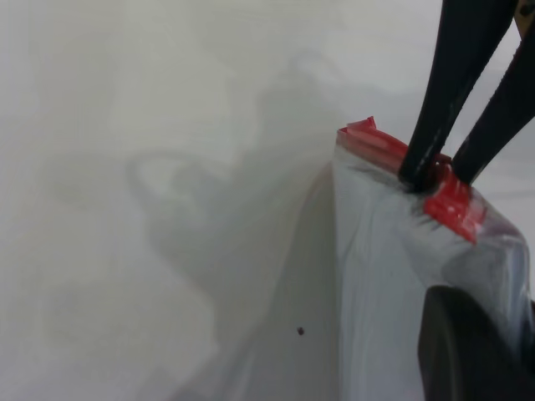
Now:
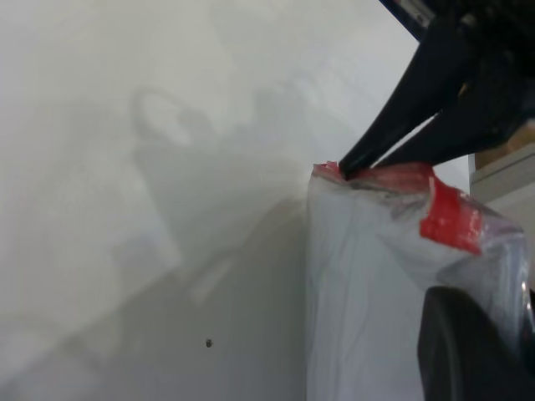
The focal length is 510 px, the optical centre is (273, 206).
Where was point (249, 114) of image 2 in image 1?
[276, 98]
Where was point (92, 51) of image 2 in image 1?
[110, 95]
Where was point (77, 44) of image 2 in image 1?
[95, 94]
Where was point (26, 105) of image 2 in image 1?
[68, 167]
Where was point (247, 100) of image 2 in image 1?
[270, 85]
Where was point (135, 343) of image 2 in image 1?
[231, 351]
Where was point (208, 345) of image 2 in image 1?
[300, 333]
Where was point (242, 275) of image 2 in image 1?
[315, 256]
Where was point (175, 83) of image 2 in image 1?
[196, 95]
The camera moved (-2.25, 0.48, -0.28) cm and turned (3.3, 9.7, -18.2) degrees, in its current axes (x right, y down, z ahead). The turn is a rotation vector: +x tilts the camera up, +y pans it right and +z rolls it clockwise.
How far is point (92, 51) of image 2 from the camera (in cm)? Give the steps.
In image 1: (110, 95)
Lens distortion: small
With the camera's turn undone = (110, 95) rotated by (-3.3, -9.7, 18.2) degrees = (55, 57)
Shift in x = 55 − 92 = -37 px
Pixels from centre = 55 − 273 = -218 px
Depth = (focal length × move right − pixels from centre × move ahead) / shift = (510 × (-2.25) − (-218) × (-0.28)) / (-37) = (-1147.5 − 61.04) / (-37) = -1208.54 / (-37) = 32.7 cm
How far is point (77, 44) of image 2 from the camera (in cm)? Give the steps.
In image 1: (95, 94)
Lens distortion: small
With the camera's turn undone = (95, 94) rotated by (-3.3, -9.7, 18.2) degrees = (39, 51)
Shift in x = 39 − 77 = -38 px
Pixels from centre = 39 − 273 = -234 px
Depth = (focal length × move right − pixels from centre × move ahead) / shift = (510 × (-2.25) − (-234) × (-0.28)) / (-38) = (-1147.5 − 65.52) / (-38) = -1213.02 / (-38) = 31.9 cm
